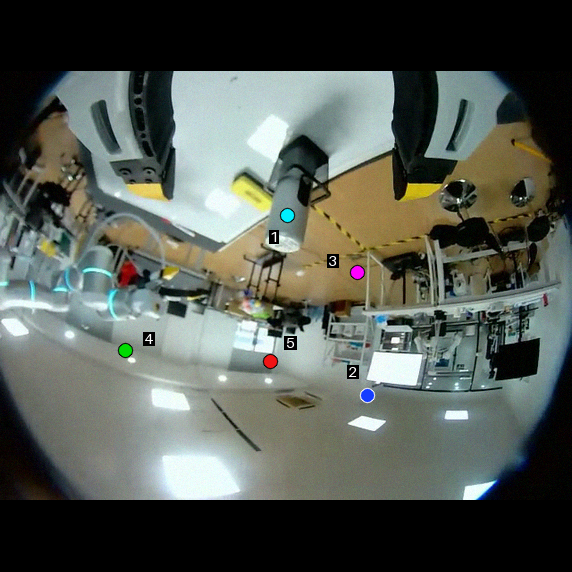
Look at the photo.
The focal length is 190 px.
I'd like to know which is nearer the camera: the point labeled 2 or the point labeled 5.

the point labeled 2

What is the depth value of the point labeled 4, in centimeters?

roughly 316 centimetres

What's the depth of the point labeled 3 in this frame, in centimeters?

roughly 270 centimetres

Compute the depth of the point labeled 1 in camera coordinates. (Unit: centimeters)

roughly 22 centimetres

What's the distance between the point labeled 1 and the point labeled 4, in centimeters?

roughly 510 centimetres

